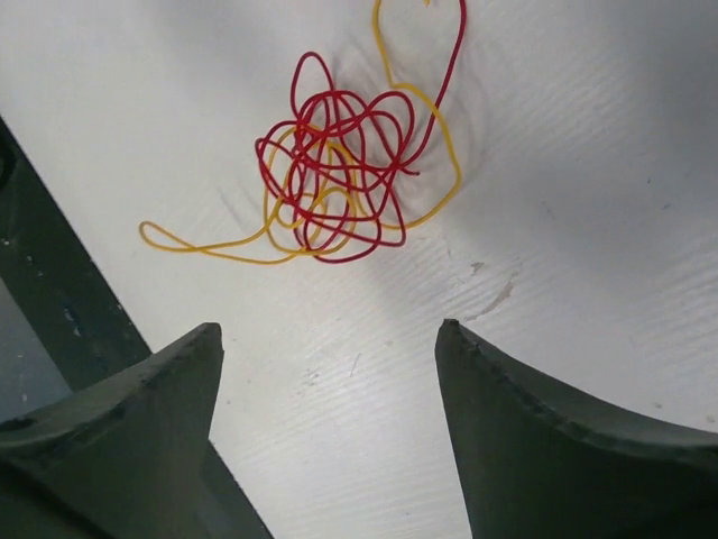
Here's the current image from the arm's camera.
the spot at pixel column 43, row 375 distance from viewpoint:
43 centimeters
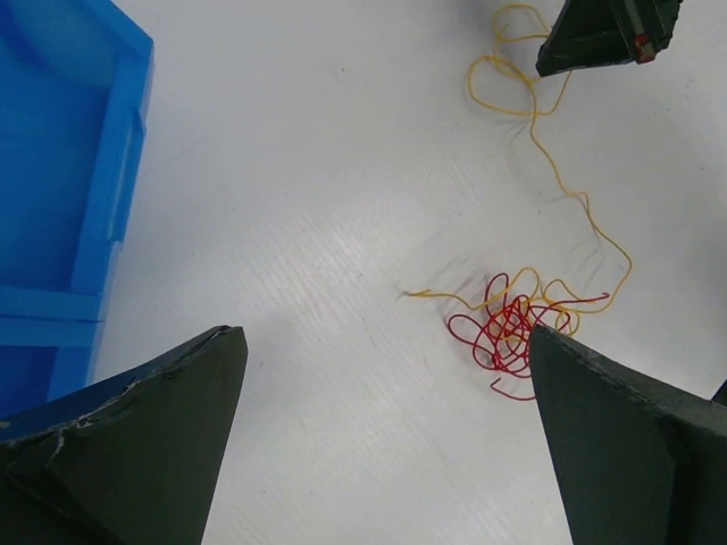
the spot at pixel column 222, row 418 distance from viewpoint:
13 centimeters
